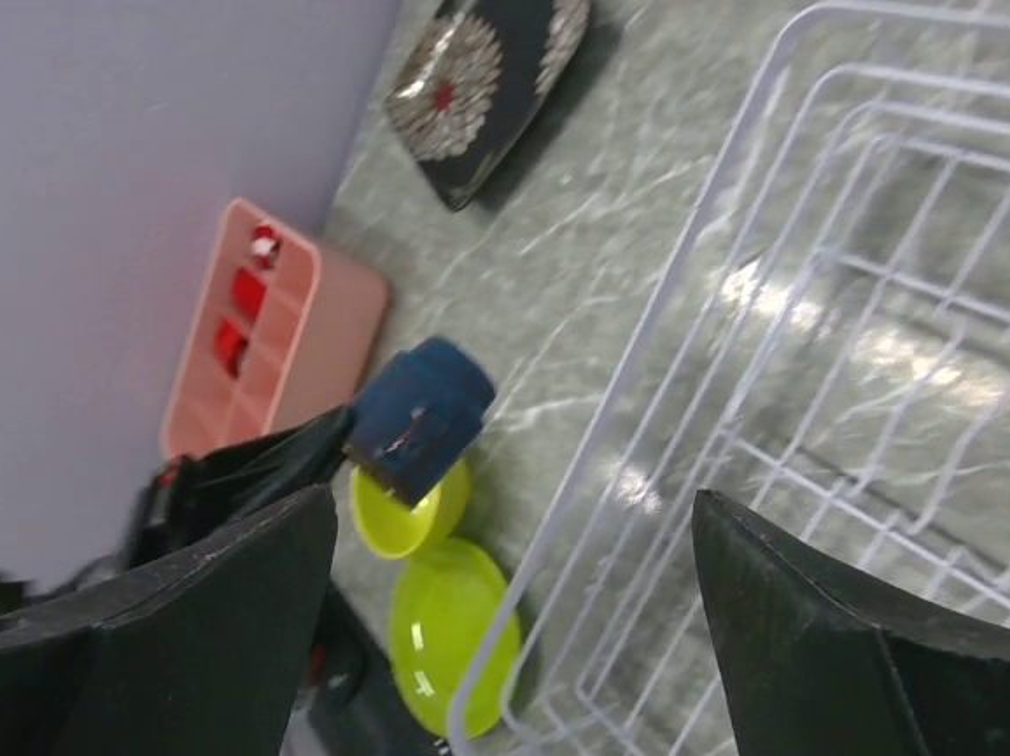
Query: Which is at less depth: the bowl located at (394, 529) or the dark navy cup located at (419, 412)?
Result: dark navy cup
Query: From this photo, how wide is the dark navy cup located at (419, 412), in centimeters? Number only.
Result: 7.9
